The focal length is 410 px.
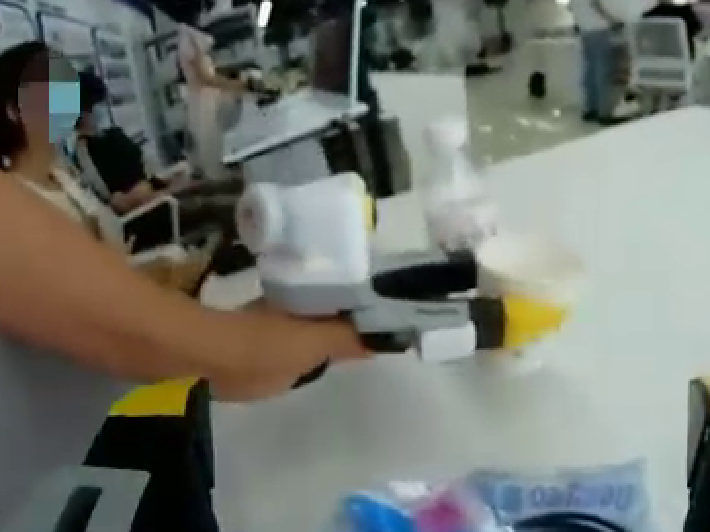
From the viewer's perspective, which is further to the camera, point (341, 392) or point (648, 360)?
point (341, 392)

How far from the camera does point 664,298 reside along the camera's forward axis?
298 millimetres

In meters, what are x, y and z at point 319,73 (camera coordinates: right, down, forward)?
(-0.091, -0.414, 0.839)

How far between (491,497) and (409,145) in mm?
2018

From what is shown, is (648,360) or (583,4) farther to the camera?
(583,4)

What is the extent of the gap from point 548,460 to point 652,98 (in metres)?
3.105

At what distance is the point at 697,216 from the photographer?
380 millimetres

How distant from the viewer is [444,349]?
22.7 cm

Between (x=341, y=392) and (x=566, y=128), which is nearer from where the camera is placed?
(x=341, y=392)

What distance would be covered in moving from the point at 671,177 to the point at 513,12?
5.012 metres

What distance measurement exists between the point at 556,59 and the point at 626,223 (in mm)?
4691

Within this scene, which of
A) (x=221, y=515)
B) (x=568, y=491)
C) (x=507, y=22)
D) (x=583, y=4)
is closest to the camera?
(x=568, y=491)

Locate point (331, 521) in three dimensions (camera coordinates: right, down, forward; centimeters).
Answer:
(-2.4, 16.5, 23.3)

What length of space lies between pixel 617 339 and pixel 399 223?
0.355 metres

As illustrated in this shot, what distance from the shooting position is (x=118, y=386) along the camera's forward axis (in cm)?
34.7

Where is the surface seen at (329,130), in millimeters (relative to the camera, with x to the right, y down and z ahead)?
(-48, -226, 675)

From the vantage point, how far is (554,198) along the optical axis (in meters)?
0.531

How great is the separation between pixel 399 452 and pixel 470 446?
48 mm

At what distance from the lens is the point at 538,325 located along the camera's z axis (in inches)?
8.89

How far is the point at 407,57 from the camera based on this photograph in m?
4.864

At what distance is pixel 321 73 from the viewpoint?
2.678ft

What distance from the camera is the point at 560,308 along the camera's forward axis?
232 mm

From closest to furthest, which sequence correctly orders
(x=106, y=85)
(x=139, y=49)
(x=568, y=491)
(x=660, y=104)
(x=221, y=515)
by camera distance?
1. (x=568, y=491)
2. (x=221, y=515)
3. (x=660, y=104)
4. (x=106, y=85)
5. (x=139, y=49)
